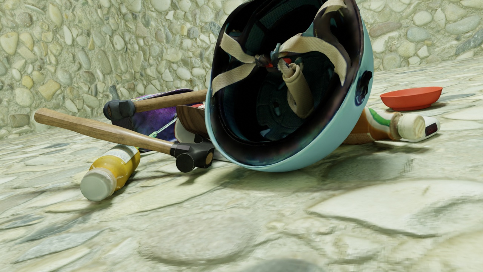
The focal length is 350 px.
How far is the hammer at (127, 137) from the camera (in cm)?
56.1
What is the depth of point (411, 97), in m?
0.727
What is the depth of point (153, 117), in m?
0.826
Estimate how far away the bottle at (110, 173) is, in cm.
51.7
